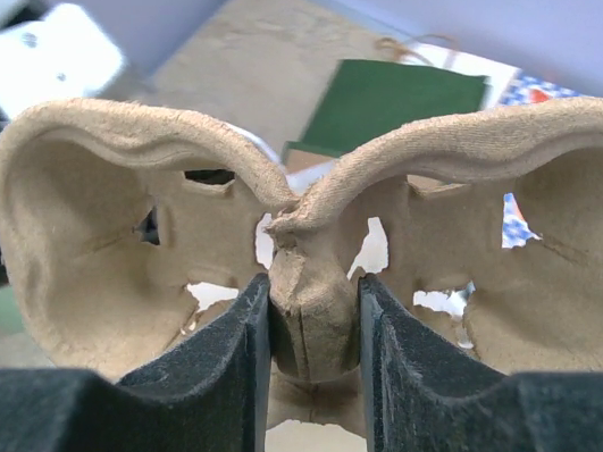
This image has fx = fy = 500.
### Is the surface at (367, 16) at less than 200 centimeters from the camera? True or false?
true

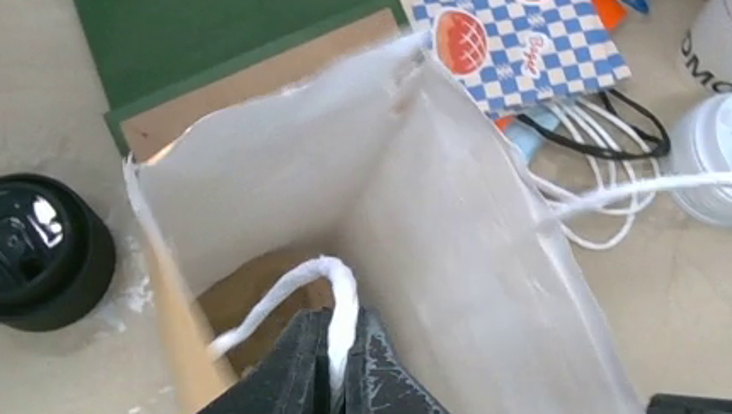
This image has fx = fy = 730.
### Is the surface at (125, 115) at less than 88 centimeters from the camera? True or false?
true

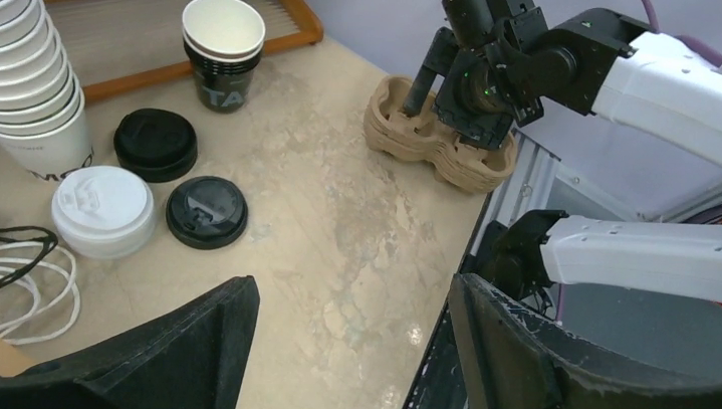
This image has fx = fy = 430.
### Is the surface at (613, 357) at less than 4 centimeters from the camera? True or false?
false

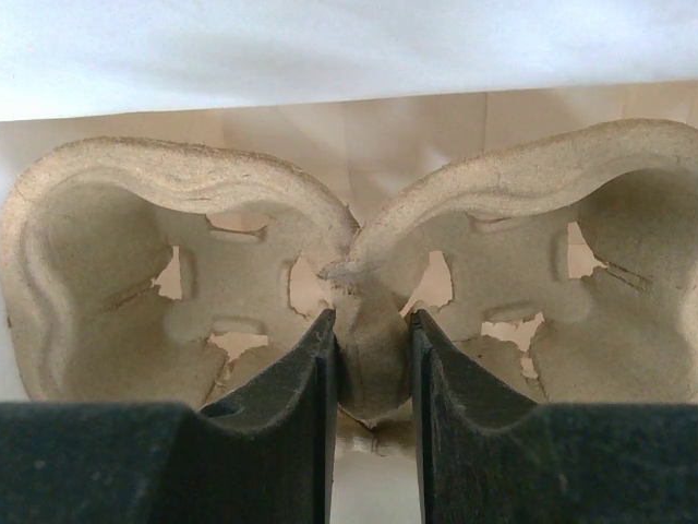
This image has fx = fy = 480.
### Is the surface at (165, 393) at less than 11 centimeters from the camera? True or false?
false

